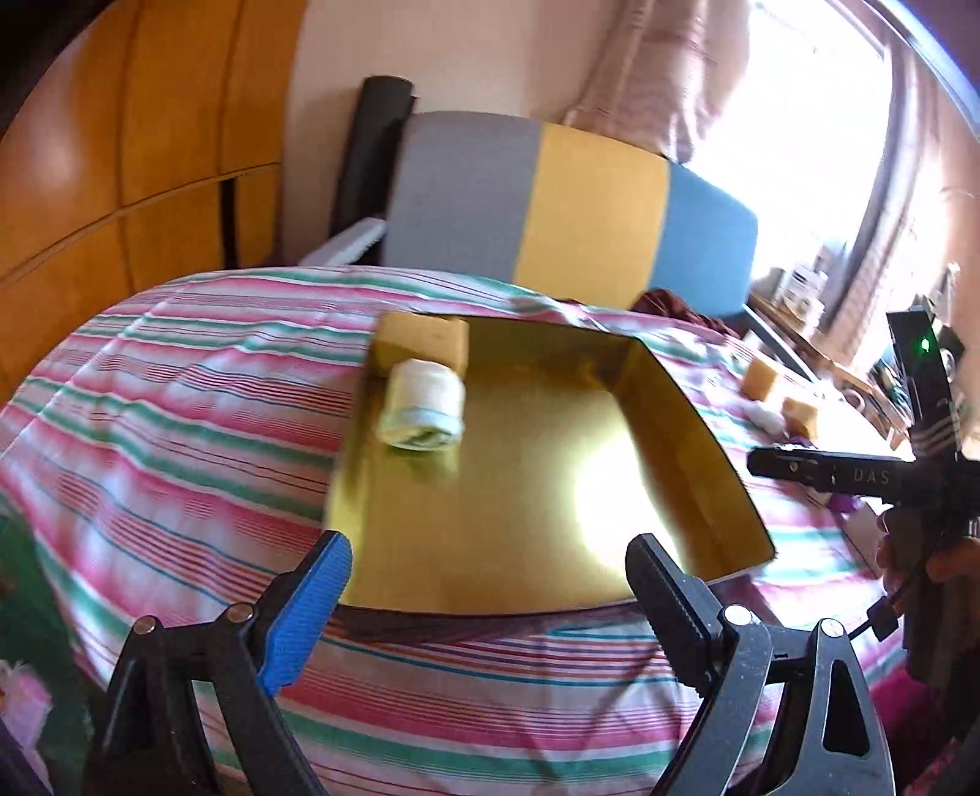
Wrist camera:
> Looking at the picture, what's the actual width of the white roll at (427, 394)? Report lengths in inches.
2.3 in, roughly.
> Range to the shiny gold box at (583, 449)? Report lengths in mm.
Looks like 311 mm.
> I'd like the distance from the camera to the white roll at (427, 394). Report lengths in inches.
I'd estimate 10.6 in.
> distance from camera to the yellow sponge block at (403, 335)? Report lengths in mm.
Its depth is about 308 mm.
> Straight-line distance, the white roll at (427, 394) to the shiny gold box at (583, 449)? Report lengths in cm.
Looks like 13.8 cm.
